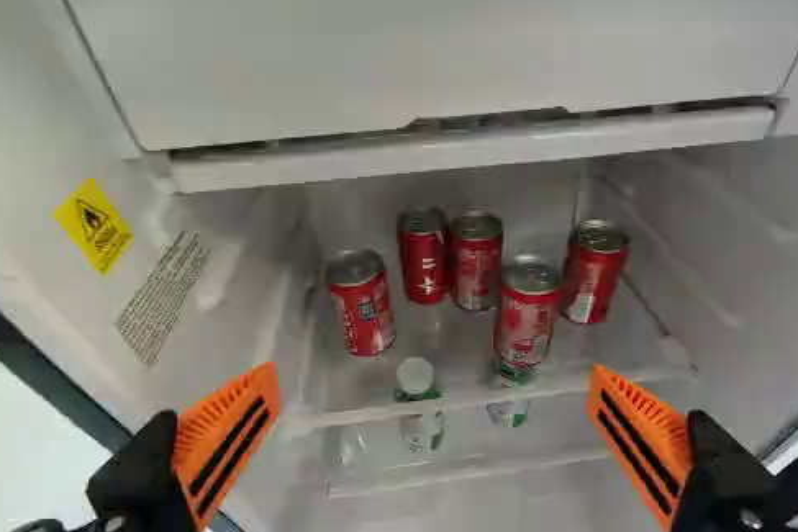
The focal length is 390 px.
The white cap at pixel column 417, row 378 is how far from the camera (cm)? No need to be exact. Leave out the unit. 43
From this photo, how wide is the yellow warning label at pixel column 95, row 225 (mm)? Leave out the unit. 32
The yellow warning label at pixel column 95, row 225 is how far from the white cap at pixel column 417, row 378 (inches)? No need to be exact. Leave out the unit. 12
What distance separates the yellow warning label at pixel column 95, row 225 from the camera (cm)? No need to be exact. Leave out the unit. 16
